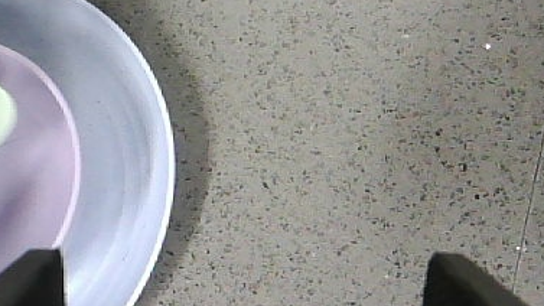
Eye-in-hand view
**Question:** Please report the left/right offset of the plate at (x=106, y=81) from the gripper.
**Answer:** 7.1 centimeters left

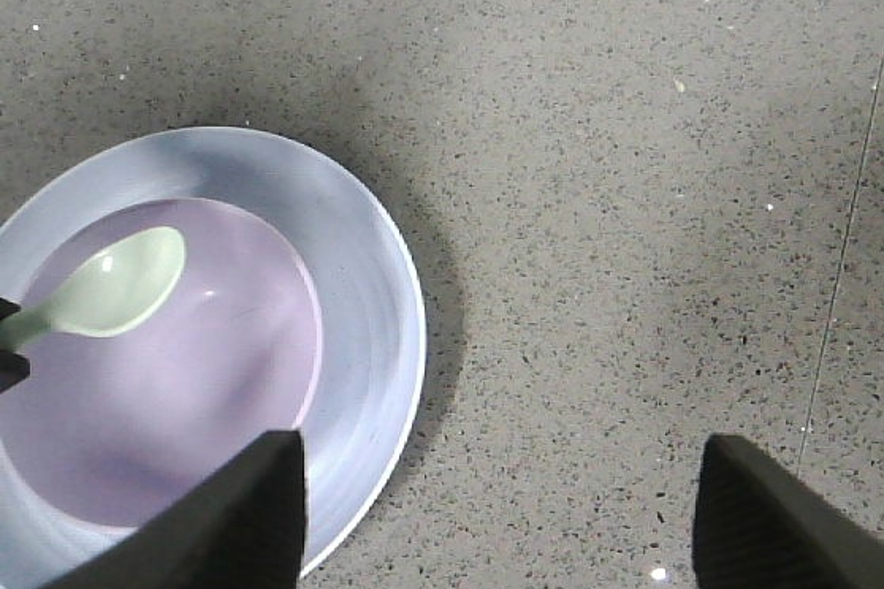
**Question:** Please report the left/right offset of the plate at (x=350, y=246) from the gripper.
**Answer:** 7.1 centimeters left

